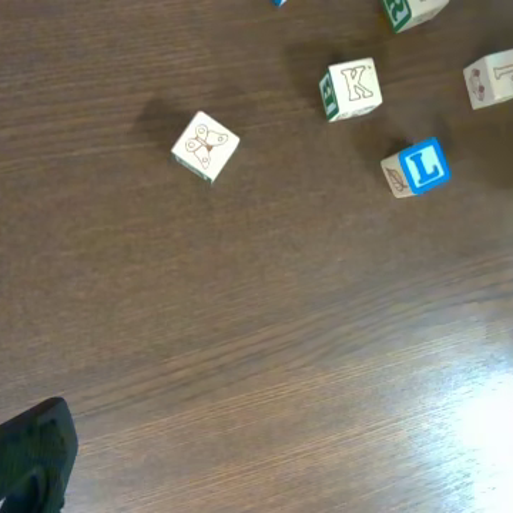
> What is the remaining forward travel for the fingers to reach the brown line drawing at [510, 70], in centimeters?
27.2 centimeters.
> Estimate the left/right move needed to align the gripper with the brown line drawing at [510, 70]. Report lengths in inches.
Right: 5.6 inches.
